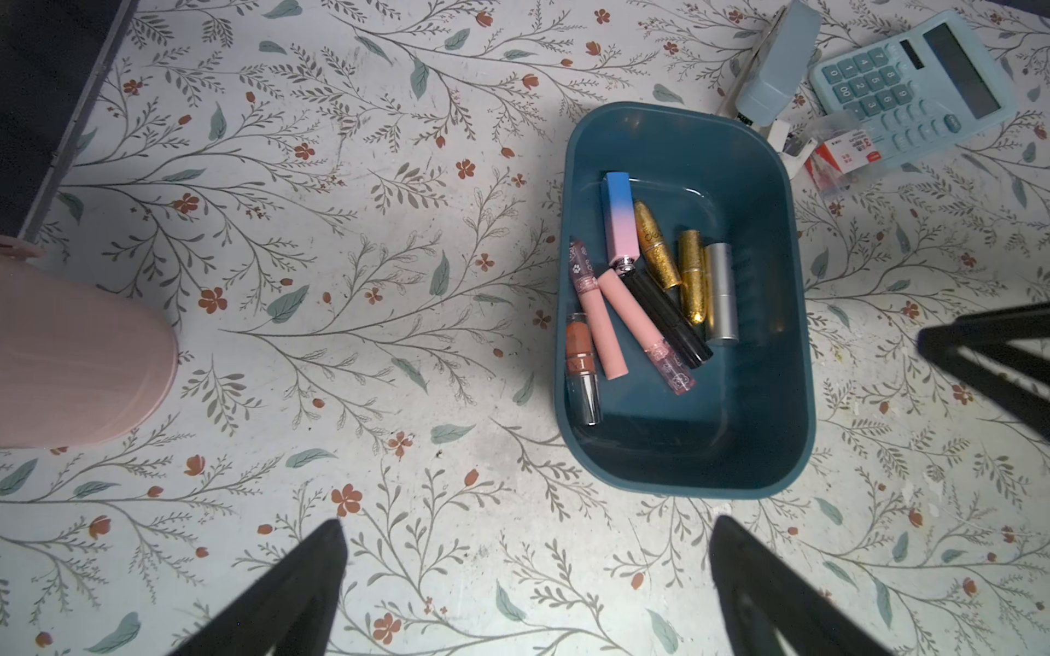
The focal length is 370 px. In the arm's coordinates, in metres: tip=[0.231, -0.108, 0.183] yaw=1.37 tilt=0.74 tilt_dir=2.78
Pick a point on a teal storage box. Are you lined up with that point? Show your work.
Teal storage box: at (723, 440)
Spot straight below the gripper: (490, 470)
Gap right in the picture: about 0.175 m
Gap up in the picture: about 0.017 m
Picture right, in the arm's axes = (cos(yaw), sin(yaw)) = (cos(1.37), sin(1.37)) = (0.199, 0.980)
Picture up, in the arm's axes = (-sin(yaw), cos(yaw)) = (-0.980, 0.199)
Move = gap right * picture right + gap up * picture up = 0.175 * (0.199, 0.980) + 0.017 * (-0.980, 0.199) = (0.018, 0.175) m
Target = tip + move = (0.231, -0.108) + (0.018, 0.175) = (0.249, 0.067) m
Length of the move = sqrt(0.018^2 + 0.175^2) = 0.176 m
Lined up (within 0.02 m)? 0.176 >= 0.02, so no
